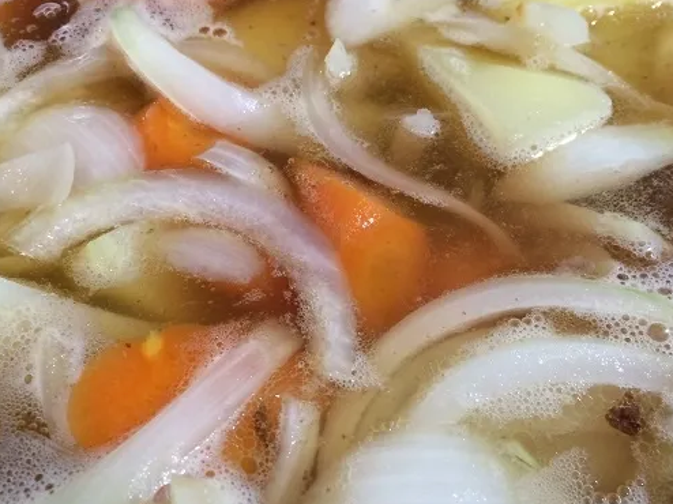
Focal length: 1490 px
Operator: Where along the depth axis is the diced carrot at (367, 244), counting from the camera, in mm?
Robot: about 289 mm
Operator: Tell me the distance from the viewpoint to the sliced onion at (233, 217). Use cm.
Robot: about 29.3 cm
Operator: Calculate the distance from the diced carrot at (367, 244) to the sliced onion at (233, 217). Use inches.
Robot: about 1.1 in
